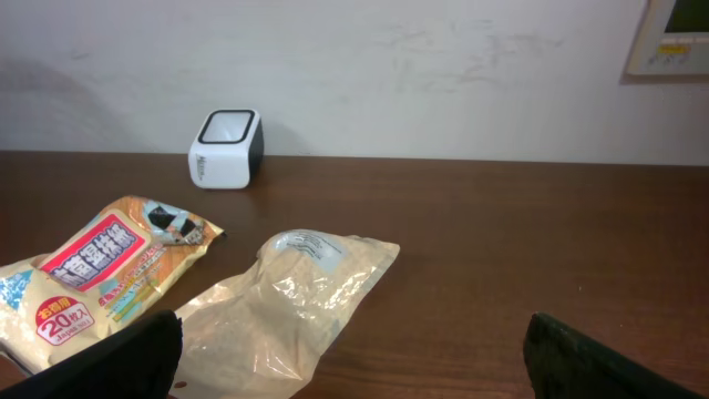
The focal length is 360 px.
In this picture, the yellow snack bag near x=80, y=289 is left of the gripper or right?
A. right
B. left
B
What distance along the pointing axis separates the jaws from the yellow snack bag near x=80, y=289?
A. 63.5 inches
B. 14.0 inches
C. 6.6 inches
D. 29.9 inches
C
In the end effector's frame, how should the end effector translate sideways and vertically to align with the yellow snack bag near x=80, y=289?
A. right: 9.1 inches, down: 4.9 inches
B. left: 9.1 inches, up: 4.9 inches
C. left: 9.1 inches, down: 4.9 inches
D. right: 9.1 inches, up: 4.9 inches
C
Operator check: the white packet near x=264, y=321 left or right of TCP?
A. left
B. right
A
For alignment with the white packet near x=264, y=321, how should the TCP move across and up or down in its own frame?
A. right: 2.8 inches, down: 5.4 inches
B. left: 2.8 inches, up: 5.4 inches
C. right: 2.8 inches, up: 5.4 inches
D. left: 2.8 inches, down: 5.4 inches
D
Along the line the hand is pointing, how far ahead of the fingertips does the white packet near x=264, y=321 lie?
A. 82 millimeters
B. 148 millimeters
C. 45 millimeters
B
